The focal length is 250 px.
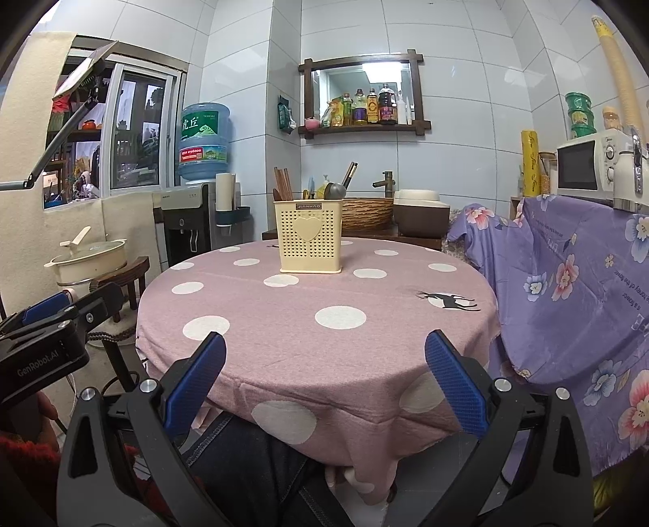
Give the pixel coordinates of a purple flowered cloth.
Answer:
(568, 284)

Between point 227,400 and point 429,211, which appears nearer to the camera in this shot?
point 227,400

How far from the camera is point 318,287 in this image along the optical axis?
0.461 metres

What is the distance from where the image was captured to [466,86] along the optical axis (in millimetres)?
1017

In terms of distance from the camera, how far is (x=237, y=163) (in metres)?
1.172

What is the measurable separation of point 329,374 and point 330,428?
6.6 centimetres

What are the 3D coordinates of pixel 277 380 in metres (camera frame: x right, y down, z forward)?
(-0.045, 0.114, 0.217)

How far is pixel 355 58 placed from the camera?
1137mm

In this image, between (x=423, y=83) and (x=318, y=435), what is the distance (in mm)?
1623

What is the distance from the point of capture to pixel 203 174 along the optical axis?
1.033m

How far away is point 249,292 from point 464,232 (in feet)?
2.550

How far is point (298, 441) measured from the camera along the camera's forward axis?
0.731 ft

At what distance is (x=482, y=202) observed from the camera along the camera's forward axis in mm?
1195

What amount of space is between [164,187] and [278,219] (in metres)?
1.009

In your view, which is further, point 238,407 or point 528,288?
point 528,288

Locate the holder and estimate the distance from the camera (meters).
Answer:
[309, 236], 0.517 meters

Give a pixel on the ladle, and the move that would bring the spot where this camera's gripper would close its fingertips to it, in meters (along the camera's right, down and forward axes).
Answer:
(336, 189), offset (0.022, -0.190, 0.391)

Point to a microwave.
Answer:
[588, 166]

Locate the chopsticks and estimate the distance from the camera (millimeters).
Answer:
[283, 183], 557 millimeters

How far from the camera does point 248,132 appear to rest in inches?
43.68

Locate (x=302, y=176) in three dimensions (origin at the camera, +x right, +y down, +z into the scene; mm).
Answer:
(-140, -534, 1501)
